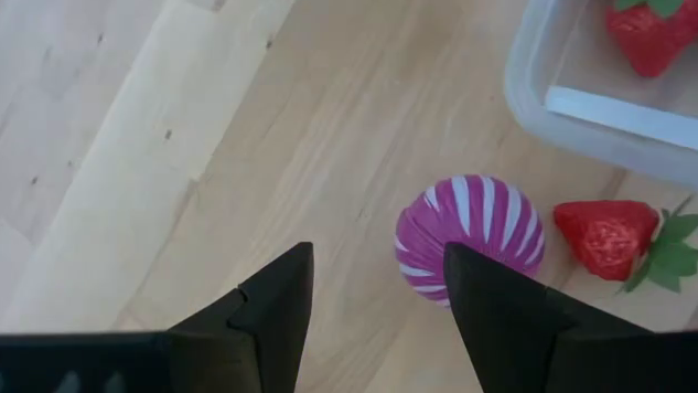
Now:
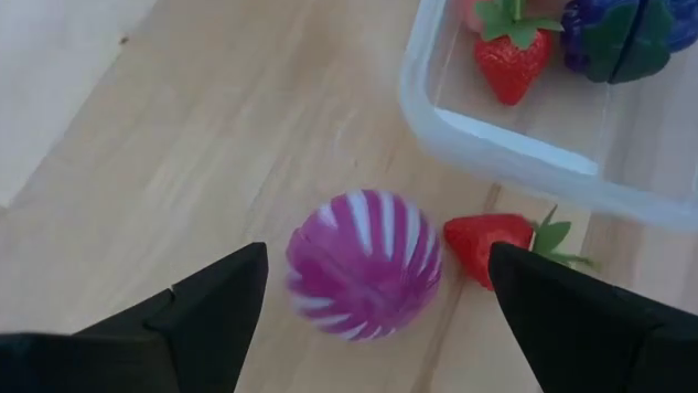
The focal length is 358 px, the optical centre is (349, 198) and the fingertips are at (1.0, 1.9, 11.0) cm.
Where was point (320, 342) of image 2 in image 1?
[422, 306]
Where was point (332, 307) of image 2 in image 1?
[431, 278]
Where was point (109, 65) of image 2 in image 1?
[258, 68]
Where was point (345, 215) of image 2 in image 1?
[447, 199]
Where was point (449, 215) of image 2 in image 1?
[562, 199]
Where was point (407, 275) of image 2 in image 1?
[503, 257]
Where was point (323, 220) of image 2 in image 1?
[428, 202]
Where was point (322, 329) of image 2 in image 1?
[423, 295]
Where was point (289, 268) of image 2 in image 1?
[397, 243]
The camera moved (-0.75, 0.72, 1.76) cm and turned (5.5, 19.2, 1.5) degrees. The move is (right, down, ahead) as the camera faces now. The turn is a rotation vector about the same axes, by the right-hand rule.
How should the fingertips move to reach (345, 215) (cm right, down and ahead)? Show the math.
Same point in image 1: (447, 199)
Lens distortion: small
Corrected for the turn = (447, 199) rotated by (-5.5, -19.2, -1.5) degrees = (325, 232)
Parallax in x = 325 - 345 = -20 px
Pixels from centre = 325 - 349 = -24 px
Depth = (focal length * move right - pixels from centre * move ahead) / parallax = (358 * (-0.75) - (-24) * 1.76) / (-20) = (-268.5 - (-42.24)) / (-20) = -226.26 / (-20) = 11.3 cm
Right of the camera = (x - centre x) * depth / focal length = (345 - 349) * 11.3 / 358 = -0.1 cm
Down from the camera = (y - centre y) * depth / focal length = (215 - 198) * 11.3 / 358 = 0.5 cm
From the fingertips = (right, down, depth) - fingertips = (-0.1, 0.5, 11.3) - (1.0, 1.9, 11.0) = (-1.1, -1.4, 0.3) cm
Is that point where the fingertips would close? maybe
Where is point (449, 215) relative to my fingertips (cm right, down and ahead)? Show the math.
Same point in image 1: (562, 199)
Lens distortion: small
Corrected for the turn = (562, 199) rotated by (-5.5, -19.2, -1.5) degrees = (423, 228)
Parallax in x = 423 - 449 = -26 px
Pixels from centre = 423 - 349 = 74 px
Depth = (focal length * move right - pixels from centre * move ahead) / parallax = (358 * (-0.75) - 74 * 1.76) / (-26) = (-268.5 - 130.24) / (-26) = -398.74 / (-26) = 15.3 cm
Right of the camera = (x - centre x) * depth / focal length = (449 - 349) * 15.3 / 358 = 4.3 cm
Down from the camera = (y - centre y) * depth / focal length = (215 - 198) * 15.3 / 358 = 0.7 cm
From the fingertips = (right, down, depth) - fingertips = (4.3, 0.7, 15.3) - (1.0, 1.9, 11.0) = (3.3, -1.2, 4.3) cm
Is that point where the fingertips would close? no
